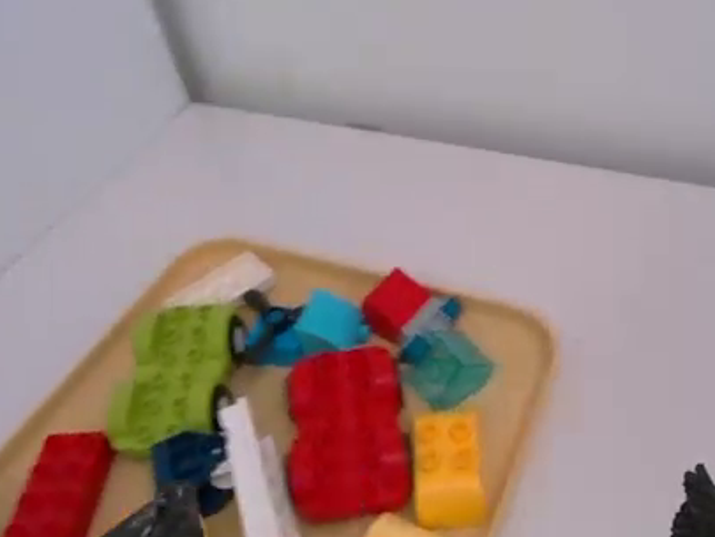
The side of the image the dark red block located at x=59, y=495 must move toward to reach the orange-yellow block located at x=451, y=465 is the right.
direction to move the dark red block located at x=59, y=495 to reach the large green block located at x=179, y=375, left or right: right
Moving the orange-yellow block located at x=451, y=465 over to the dark blue block located at x=186, y=465 requires a horizontal shift in the frame to the left.
The dark red block located at x=59, y=495 lies, in relation to the large red block located at x=345, y=453, on the left side of it in the image.
In image terms, the vertical direction the dark red block located at x=59, y=495 must move to reach the large green block located at x=179, y=375 is up.
The way the large green block located at x=179, y=375 must go, vertically in the frame, to land at the orange-yellow block located at x=451, y=465 is down.
